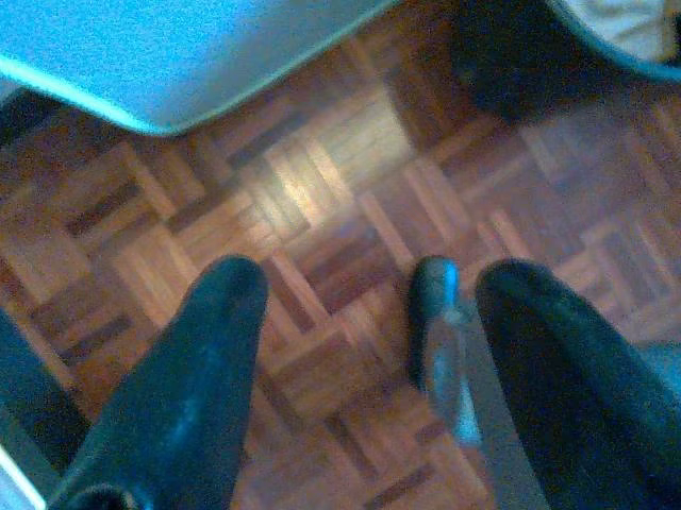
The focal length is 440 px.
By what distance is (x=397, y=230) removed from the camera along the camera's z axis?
24.82 inches

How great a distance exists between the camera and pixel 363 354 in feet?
2.103

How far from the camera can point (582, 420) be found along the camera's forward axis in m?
0.063

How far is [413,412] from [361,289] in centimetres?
20.4

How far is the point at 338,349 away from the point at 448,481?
269 millimetres

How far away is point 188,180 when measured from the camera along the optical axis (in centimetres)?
61.4

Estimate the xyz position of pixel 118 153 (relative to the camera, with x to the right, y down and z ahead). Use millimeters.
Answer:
(-311, -148, 604)

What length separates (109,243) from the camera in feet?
2.018

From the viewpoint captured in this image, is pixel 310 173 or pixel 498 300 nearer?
pixel 498 300

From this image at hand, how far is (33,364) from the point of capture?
612 millimetres

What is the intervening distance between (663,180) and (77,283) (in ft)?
2.904

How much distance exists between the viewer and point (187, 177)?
61.4cm

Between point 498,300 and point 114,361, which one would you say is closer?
point 498,300

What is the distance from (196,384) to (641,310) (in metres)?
0.767

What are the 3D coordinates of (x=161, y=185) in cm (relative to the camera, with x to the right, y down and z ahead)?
(-25.5, -10.4, 61.3)

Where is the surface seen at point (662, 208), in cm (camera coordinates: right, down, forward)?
(49.7, -7.6, 64.8)

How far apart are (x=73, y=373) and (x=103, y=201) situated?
0.256 m

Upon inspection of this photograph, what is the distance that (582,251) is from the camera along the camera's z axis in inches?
25.13

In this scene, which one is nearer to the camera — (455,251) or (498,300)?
(498,300)

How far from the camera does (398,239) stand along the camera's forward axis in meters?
0.631

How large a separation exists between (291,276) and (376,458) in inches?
12.02
